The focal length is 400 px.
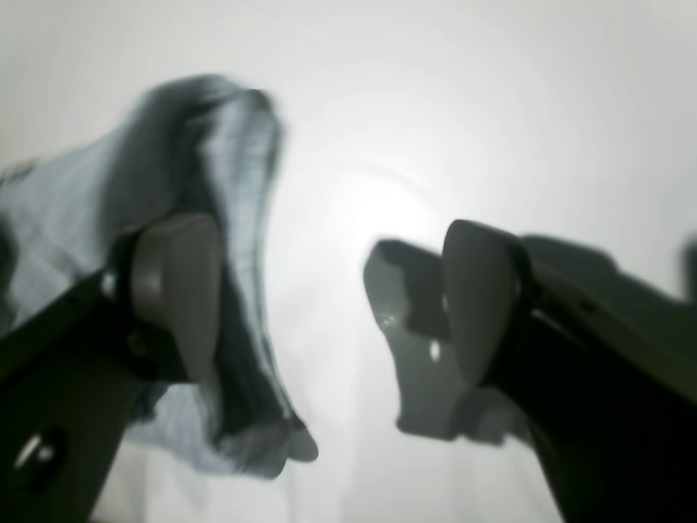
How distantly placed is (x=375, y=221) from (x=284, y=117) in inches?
3.28

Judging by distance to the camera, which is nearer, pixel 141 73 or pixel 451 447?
pixel 451 447

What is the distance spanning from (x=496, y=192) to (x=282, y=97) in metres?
0.130

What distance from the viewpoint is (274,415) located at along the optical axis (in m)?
0.222

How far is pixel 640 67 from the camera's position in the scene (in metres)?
0.157

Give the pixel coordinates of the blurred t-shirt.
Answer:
(56, 210)

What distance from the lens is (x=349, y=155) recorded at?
21.0 cm

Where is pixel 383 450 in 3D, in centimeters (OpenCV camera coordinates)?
(1.7, 9.4, 19.9)

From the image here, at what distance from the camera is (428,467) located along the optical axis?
190 millimetres

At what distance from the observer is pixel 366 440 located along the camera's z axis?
7.99 inches

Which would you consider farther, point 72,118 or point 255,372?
point 72,118

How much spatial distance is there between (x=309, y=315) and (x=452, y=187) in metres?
0.098

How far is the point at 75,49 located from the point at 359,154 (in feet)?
0.893

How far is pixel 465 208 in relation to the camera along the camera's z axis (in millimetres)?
184

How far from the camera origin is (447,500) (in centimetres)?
18.5

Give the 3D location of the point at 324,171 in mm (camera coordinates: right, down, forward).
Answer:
(-13, -49, 215)

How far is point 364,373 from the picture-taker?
0.665 ft

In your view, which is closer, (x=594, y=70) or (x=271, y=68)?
(x=594, y=70)
